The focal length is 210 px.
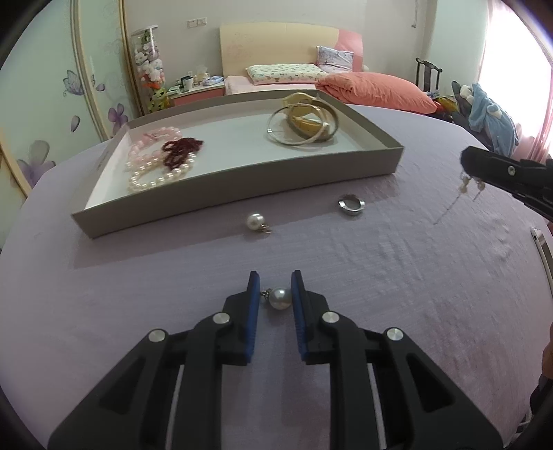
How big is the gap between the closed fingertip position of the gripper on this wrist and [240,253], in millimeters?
31

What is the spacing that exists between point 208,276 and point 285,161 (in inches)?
3.86

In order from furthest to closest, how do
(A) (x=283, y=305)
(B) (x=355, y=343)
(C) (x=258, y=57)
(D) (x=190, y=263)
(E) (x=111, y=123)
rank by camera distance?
1. (C) (x=258, y=57)
2. (E) (x=111, y=123)
3. (D) (x=190, y=263)
4. (A) (x=283, y=305)
5. (B) (x=355, y=343)

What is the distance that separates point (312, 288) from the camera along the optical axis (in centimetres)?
12.7

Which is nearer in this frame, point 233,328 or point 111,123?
point 233,328

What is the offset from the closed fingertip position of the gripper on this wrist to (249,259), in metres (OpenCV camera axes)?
(-0.017, -0.013, 0.010)

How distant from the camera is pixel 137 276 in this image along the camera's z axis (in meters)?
0.128

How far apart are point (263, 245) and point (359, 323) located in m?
0.082

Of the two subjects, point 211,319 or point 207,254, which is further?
point 207,254

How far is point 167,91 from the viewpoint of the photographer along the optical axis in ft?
4.858

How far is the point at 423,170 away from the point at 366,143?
83 millimetres

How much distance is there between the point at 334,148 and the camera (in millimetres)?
228

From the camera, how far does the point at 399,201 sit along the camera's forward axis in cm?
17.8

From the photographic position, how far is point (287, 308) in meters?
0.119

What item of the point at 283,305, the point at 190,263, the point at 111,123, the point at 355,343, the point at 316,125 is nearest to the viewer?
the point at 355,343

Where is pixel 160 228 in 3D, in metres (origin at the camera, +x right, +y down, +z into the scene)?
(-0.094, 0.002, 0.156)

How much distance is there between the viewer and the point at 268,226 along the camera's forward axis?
0.517 feet

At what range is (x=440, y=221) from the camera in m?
0.163

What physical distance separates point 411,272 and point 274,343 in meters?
0.109

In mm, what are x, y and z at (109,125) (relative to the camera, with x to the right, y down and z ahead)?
(-1176, -713, 1032)

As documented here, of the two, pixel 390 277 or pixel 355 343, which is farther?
pixel 390 277

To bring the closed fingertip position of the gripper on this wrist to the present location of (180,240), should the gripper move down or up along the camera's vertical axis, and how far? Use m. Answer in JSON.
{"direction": "up", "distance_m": 0.024}

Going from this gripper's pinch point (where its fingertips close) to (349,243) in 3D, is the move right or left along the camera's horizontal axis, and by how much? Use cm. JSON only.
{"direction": "right", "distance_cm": 5.4}

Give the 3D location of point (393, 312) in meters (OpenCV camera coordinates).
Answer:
(0.077, 0.055, 0.114)

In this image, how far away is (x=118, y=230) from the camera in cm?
15.1

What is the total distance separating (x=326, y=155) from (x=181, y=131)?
0.711 ft
